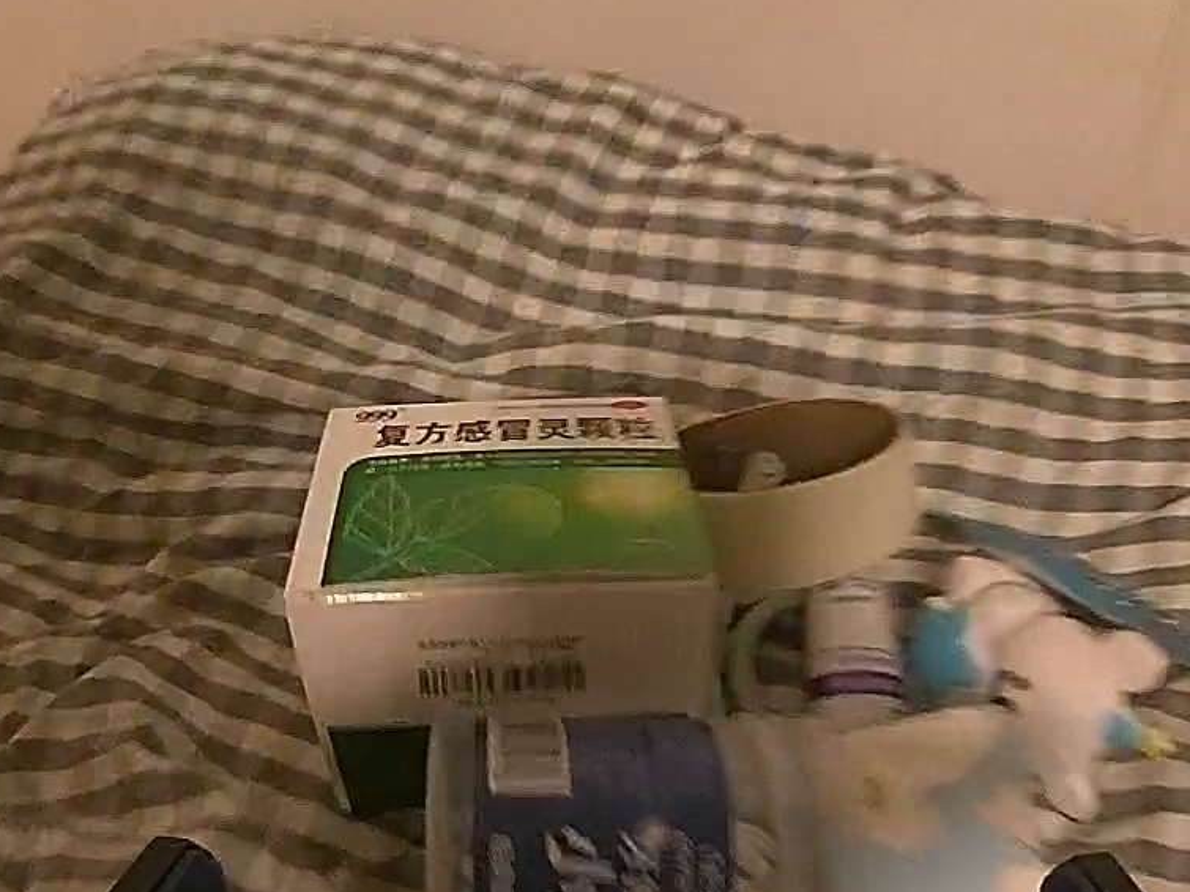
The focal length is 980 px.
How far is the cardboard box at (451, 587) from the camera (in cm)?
20.5
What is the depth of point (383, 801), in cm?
22.7
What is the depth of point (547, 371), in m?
0.320
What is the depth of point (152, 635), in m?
0.257
